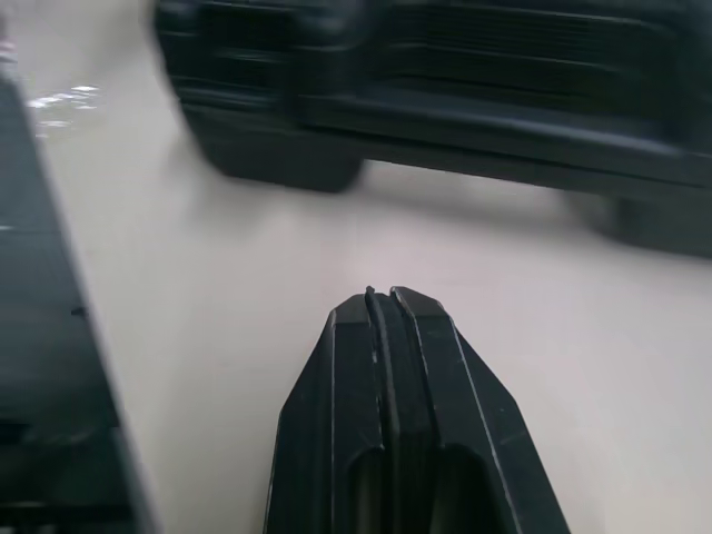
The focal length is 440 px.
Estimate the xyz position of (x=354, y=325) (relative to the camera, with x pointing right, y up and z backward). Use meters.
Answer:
(-0.001, -0.009, -0.071)

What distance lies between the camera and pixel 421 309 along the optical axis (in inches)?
2.92

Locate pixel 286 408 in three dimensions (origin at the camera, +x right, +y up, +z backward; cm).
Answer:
(-1.0, -1.9, -6.1)

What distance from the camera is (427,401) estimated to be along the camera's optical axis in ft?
0.20

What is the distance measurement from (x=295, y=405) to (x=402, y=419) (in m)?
0.01

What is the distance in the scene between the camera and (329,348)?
0.221ft

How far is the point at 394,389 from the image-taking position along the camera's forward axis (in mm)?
61

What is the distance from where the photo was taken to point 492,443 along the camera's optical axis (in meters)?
0.06

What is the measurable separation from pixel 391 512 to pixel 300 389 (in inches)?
0.79

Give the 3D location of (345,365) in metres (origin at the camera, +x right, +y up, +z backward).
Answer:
(-0.002, -0.014, -0.064)

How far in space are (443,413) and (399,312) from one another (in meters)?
0.02

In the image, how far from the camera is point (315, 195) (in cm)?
15.2

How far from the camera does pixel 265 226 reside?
14.4 cm

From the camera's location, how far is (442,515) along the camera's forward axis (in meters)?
0.06

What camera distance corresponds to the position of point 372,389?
0.200 feet
